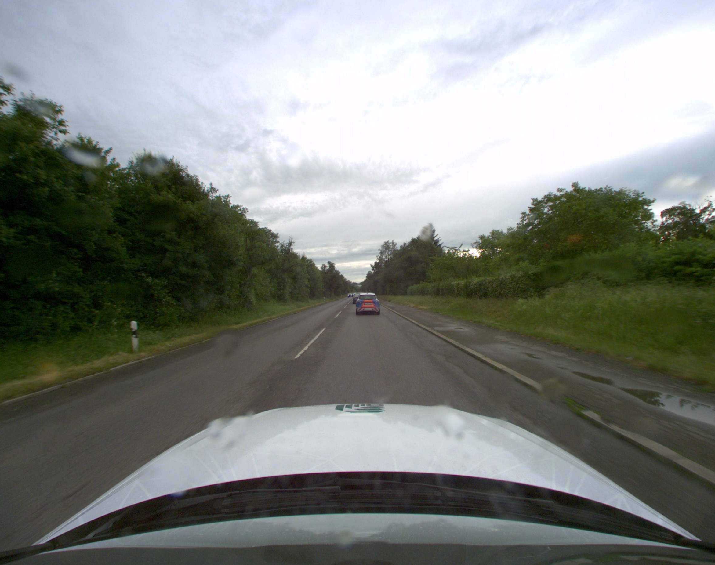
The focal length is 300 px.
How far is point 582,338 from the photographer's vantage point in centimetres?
789

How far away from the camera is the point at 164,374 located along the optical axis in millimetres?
6375

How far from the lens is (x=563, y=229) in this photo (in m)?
21.5

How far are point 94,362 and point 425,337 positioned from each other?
9925mm

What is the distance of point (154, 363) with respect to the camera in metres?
7.61

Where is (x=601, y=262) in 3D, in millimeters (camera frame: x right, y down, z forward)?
(11005, -889, 13437)

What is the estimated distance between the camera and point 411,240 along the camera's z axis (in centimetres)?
5557

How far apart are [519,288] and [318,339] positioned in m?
13.0

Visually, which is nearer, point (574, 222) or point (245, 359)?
point (245, 359)

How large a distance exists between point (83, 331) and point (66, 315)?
1.02 m

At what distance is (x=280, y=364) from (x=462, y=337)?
5653 mm

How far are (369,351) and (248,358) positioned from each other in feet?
10.2

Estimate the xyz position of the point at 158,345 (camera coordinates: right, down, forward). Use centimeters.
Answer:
(-656, 205, 968)

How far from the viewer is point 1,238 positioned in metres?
7.49

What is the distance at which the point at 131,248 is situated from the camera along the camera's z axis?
14.4 m

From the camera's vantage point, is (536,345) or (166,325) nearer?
(536,345)

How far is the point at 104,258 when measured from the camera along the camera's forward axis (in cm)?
1258

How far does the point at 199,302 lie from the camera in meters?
18.2

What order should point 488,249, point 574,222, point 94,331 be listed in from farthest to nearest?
point 488,249 → point 574,222 → point 94,331

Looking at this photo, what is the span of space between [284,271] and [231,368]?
3188 centimetres

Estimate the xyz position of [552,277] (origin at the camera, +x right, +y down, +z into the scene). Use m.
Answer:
(11.07, -0.27, 16.85)

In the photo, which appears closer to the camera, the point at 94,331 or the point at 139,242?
the point at 94,331

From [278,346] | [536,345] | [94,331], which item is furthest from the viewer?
[94,331]
